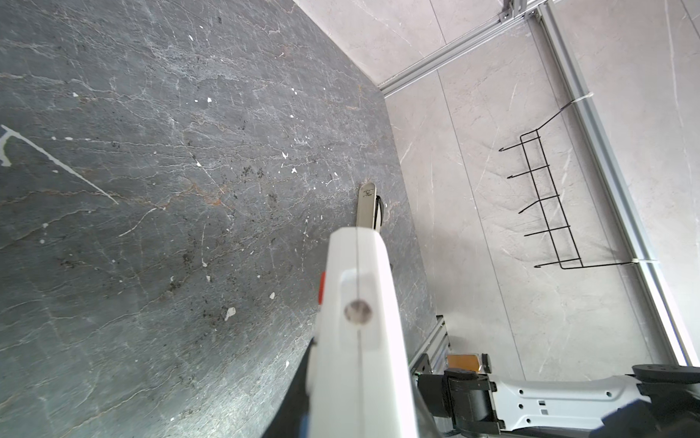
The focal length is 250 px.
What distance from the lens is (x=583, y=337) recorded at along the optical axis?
2.050ft

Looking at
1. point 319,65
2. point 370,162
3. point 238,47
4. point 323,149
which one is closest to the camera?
point 238,47

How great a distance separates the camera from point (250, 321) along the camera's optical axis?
10.57 inches

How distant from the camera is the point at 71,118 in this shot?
0.608 ft

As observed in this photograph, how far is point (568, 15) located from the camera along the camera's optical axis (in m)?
0.627

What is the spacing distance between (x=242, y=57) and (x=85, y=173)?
0.236 m

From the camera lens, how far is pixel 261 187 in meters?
0.319

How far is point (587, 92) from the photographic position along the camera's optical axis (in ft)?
1.953

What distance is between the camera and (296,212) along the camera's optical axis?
0.361 meters

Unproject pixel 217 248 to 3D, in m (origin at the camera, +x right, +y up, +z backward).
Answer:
(-0.132, -0.026, -0.256)

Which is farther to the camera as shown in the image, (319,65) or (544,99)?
(544,99)

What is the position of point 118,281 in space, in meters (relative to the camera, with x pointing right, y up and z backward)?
(-0.169, -0.042, -0.190)

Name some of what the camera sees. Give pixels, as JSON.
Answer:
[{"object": "remote control", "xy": [359, 345]}]

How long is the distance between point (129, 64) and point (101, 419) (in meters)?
0.257

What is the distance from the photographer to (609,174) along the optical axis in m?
0.578

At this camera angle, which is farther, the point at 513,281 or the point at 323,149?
the point at 513,281

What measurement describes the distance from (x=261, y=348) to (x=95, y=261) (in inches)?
6.27

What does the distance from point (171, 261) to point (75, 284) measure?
57 mm
